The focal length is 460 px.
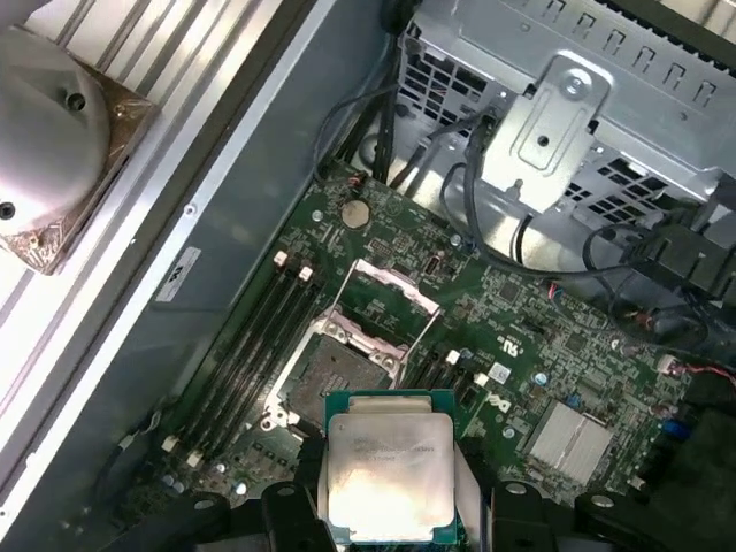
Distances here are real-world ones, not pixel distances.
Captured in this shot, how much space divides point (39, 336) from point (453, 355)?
316 mm

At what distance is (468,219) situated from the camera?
11.09 inches

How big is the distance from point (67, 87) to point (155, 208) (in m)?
0.220

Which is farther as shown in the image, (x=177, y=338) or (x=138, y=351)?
(x=177, y=338)

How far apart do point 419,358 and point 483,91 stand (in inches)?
7.01

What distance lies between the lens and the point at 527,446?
1.028 ft

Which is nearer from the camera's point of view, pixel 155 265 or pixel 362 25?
pixel 155 265

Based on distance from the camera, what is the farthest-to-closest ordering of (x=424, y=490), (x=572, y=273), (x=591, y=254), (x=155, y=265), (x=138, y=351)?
(x=591, y=254)
(x=572, y=273)
(x=138, y=351)
(x=155, y=265)
(x=424, y=490)

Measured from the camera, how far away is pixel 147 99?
36.2 cm

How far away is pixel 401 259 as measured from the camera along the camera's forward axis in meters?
0.327

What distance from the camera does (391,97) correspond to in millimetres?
334

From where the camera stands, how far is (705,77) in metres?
0.248

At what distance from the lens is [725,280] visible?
0.249 meters

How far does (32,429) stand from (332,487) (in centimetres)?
12.1

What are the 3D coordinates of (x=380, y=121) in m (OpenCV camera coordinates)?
(0.011, -0.120, 0.343)

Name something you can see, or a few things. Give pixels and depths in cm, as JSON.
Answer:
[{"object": "cpu cover", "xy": [386, 306], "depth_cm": 32.5}]

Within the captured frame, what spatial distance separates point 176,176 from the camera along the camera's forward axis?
0.594 ft

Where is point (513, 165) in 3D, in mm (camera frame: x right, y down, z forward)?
(81, -63, 248)
